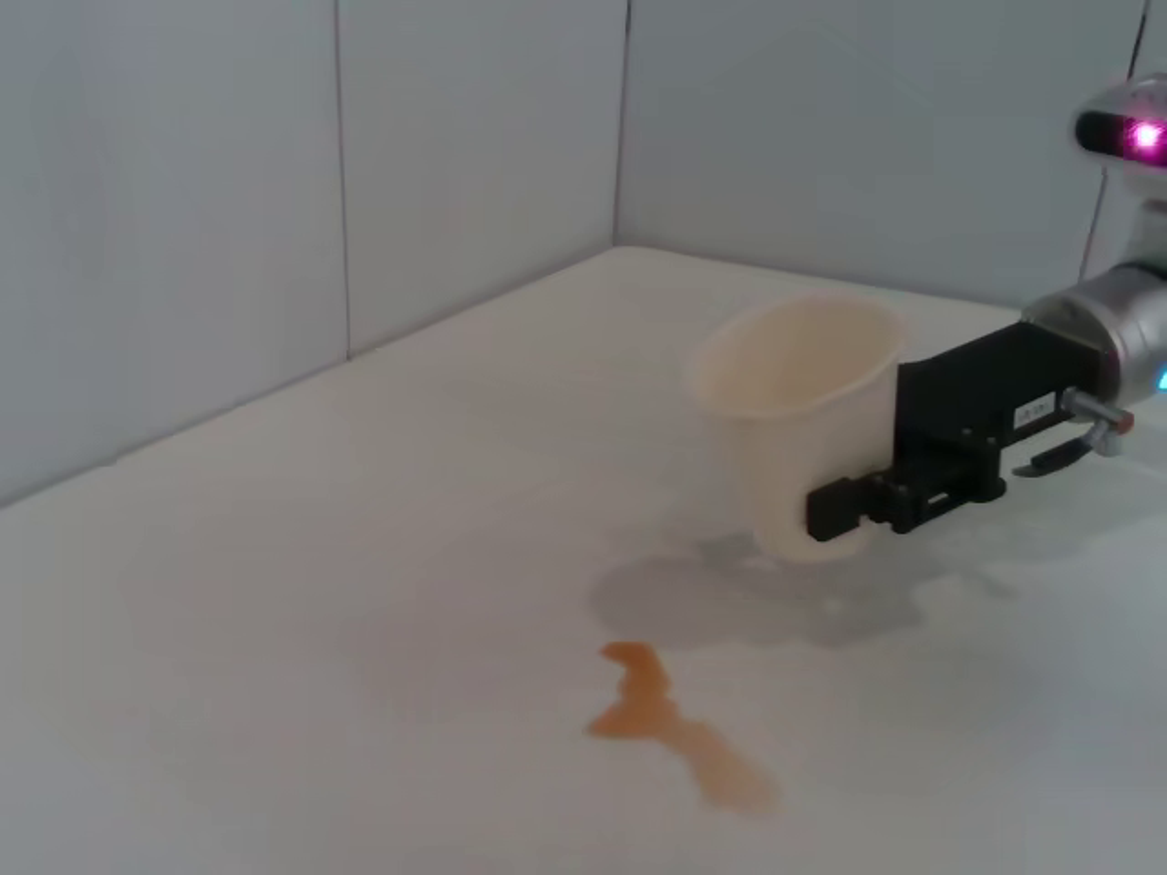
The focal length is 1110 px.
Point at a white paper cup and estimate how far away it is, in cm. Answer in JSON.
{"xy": [792, 381], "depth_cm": 42.8}
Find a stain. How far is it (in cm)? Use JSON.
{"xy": [735, 784], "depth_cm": 36.2}
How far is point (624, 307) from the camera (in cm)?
82.2
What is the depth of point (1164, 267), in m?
0.453
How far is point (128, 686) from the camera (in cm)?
39.1
